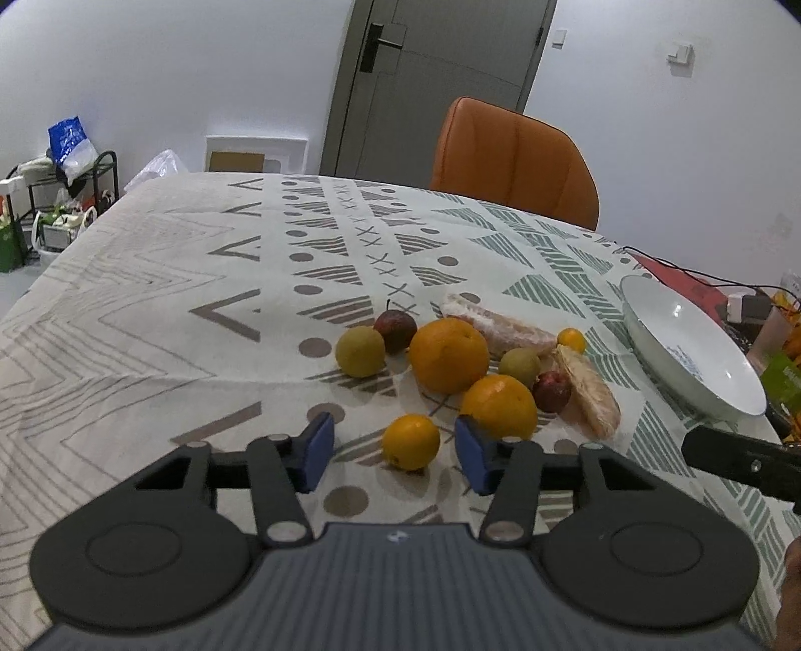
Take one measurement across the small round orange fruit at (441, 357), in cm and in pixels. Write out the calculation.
True size ~ 3.9 cm
Edges: (412, 368), (486, 343)
Size in pixels = sqrt((486 - 412)**2 + (368 - 343)**2) = 78 px
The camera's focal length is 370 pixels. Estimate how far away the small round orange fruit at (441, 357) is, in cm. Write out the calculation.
Distance = focal length * true size / size in pixels = 370 * 3.9 / 78 = 18.5 cm
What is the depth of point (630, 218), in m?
0.96
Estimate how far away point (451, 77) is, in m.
1.30
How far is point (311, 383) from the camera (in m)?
0.18
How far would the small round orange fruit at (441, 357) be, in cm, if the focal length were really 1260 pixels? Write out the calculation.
Distance = focal length * true size / size in pixels = 1260 * 3.9 / 78 = 63.0 cm
